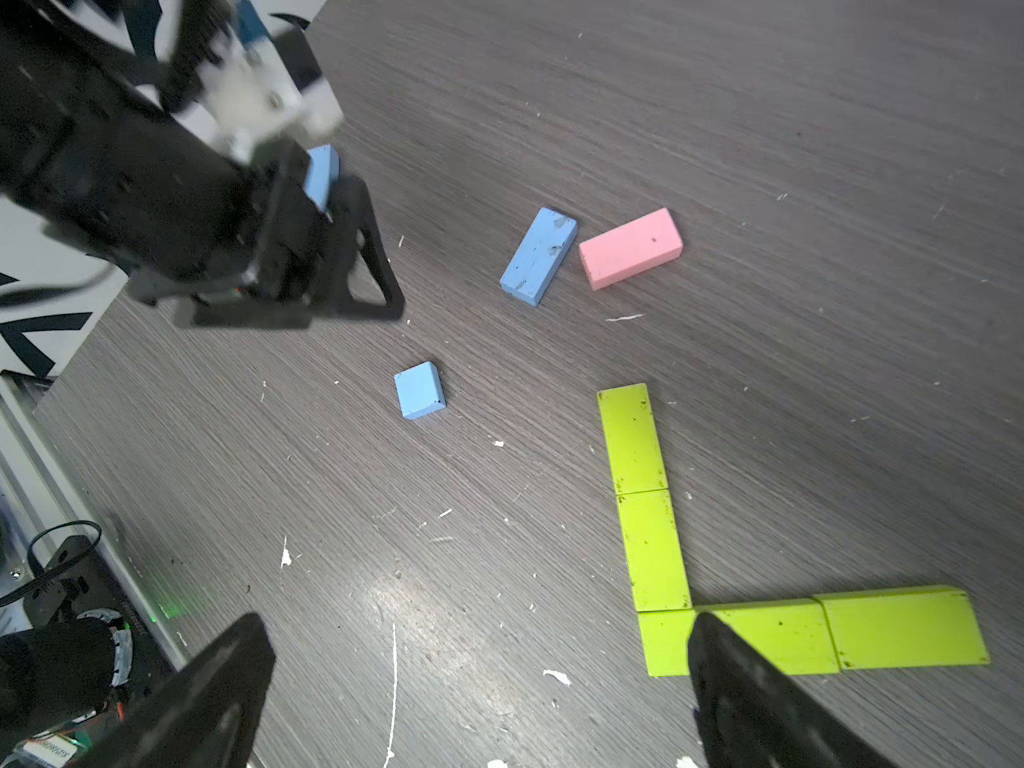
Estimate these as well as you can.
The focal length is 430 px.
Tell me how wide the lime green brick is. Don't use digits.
thirty millimetres
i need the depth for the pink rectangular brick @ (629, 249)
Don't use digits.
two hundred eighty-three millimetres
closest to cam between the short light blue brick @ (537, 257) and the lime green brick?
the lime green brick
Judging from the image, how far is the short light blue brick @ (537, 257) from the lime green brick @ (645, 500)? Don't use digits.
one hundred sixty-five millimetres
